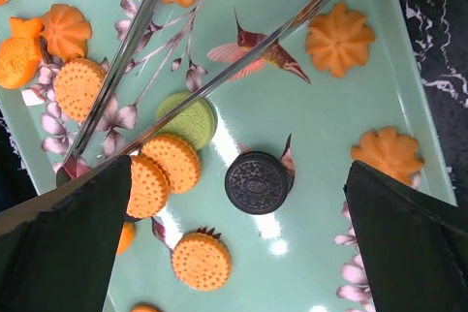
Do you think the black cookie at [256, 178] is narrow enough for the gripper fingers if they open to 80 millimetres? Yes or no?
Yes
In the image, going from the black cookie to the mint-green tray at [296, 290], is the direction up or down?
Down
